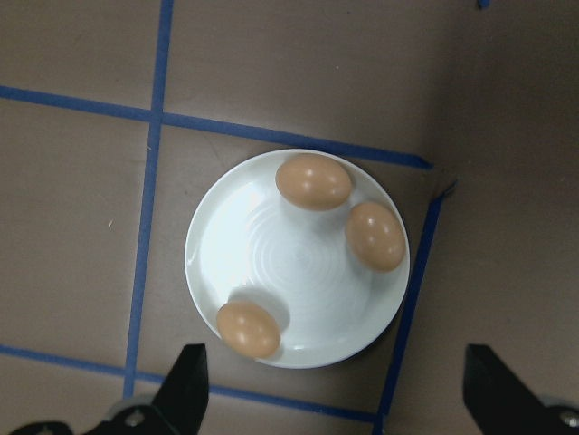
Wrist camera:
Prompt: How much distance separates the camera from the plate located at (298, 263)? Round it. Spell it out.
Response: Fourteen inches.

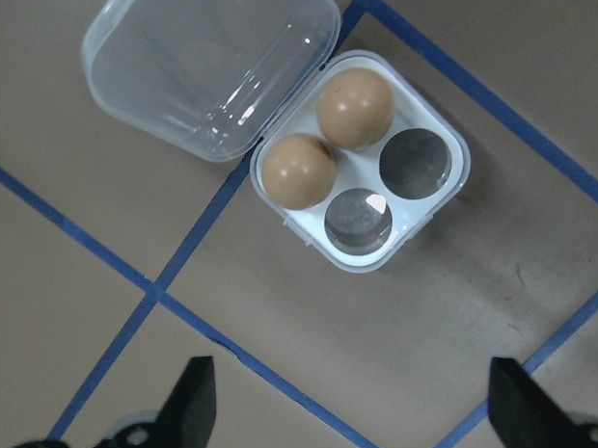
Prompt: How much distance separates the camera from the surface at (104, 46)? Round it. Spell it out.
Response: Eleven inches.

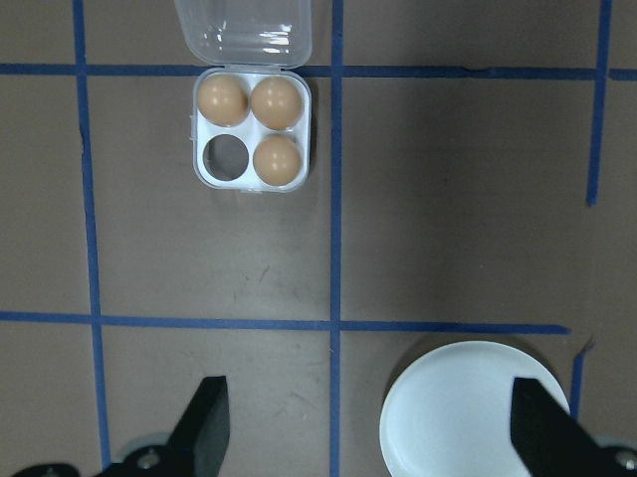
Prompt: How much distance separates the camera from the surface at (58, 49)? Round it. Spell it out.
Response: Seventeen inches.

